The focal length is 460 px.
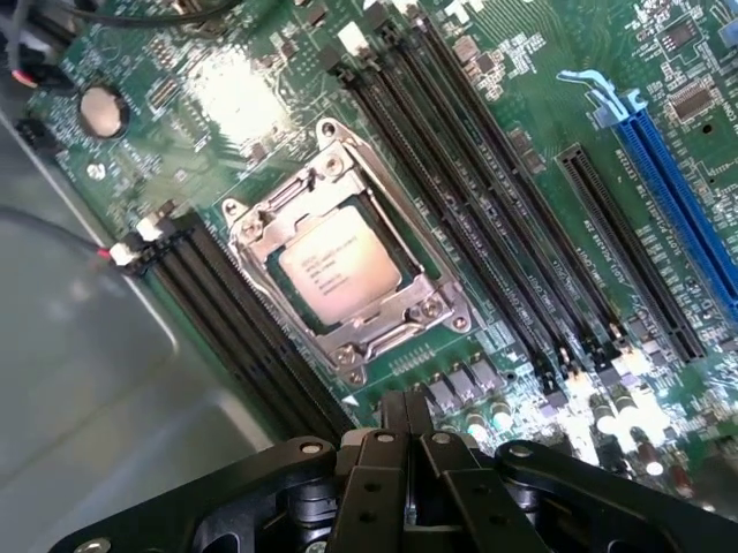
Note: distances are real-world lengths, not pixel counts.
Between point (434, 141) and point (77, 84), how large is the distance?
6.36 inches

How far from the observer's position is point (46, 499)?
14.7 centimetres

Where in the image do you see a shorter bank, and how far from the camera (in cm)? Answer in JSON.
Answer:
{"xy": [248, 334], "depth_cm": 21.7}

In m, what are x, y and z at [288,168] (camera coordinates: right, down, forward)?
(-0.033, -0.047, 0.189)

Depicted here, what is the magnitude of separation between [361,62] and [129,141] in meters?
0.115

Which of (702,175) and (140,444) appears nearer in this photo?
(702,175)

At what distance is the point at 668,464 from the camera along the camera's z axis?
18.8 centimetres

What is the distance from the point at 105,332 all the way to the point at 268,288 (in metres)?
0.072

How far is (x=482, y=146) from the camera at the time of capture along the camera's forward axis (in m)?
0.166

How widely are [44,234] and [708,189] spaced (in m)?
0.262

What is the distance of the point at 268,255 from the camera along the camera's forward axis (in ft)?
0.646

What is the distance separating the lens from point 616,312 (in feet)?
0.575

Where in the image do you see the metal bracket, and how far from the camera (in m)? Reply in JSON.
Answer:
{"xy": [260, 225], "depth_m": 0.194}

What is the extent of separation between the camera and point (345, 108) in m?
0.176

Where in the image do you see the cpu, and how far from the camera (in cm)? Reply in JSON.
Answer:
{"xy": [337, 263], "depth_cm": 18.9}

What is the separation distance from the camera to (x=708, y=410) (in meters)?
0.179

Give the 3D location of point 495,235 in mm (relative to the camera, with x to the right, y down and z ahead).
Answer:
(49, -18, 174)

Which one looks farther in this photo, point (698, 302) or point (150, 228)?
point (150, 228)

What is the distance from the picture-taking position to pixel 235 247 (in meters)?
0.202
